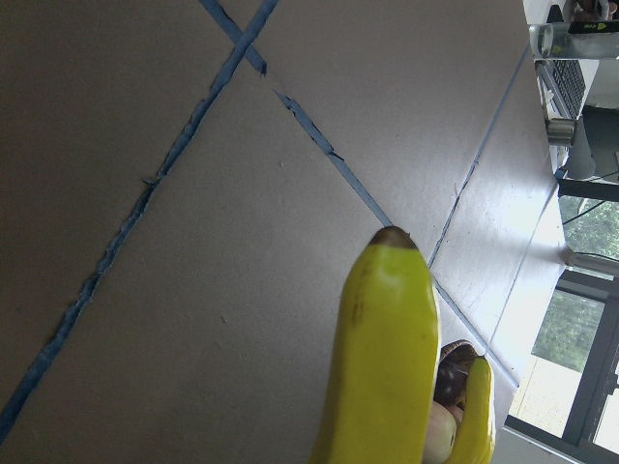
Question: Estimate depth: pixel (420,213). I need it in millimeters.
Answer: 538 mm

Question: Estimate depth: pixel (229,137). I need it in millimeters.
Answer: 303 mm

Question: Estimate depth: pixel (222,212). I need it in millimeters.
Answer: 313 mm

Question: Estimate depth: pixel (48,276). I need it in millimeters.
Answer: 236 mm

Question: Estimate depth: pixel (42,357). I need it in millimeters.
Answer: 242 mm

